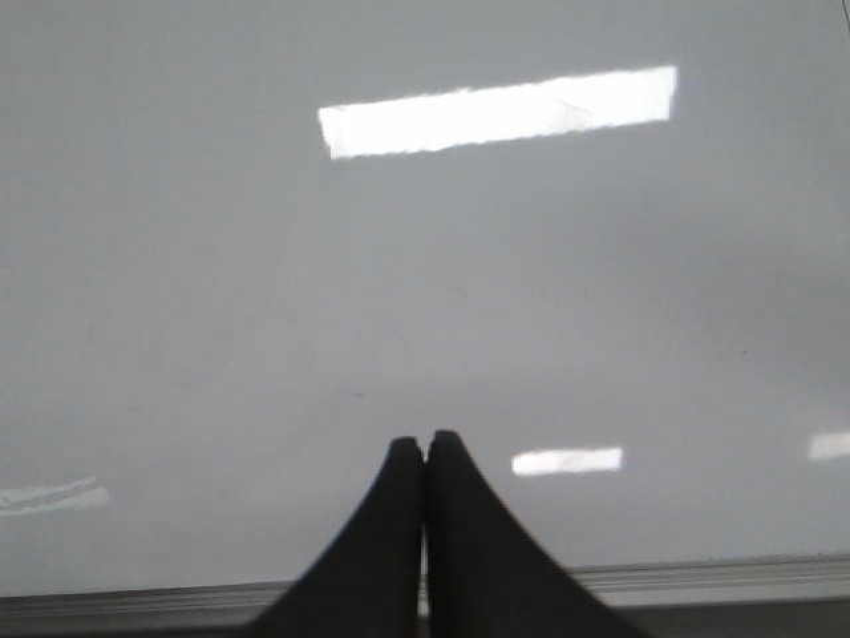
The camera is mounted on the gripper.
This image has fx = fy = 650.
If we only count the gripper's forward direction, how far is the whiteboard seen at (199, 332) from the fingertips?
Answer:
Approx. 21.2 cm.
From the wrist camera view, is the whiteboard seen at (199, 332) on the gripper's left side? Answer yes or no.
Answer:
Yes.
